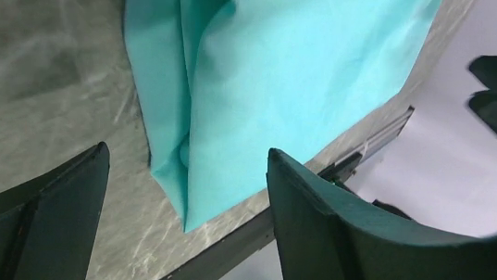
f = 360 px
What is the lateral distance, with direction, from the gripper tips to the teal cloth at (281,5)?
About 4.2 cm to the right, I think.
Robot self-check: advance 10 cm in gripper direction; still short of the teal cloth at (281,5)? True or false?
false
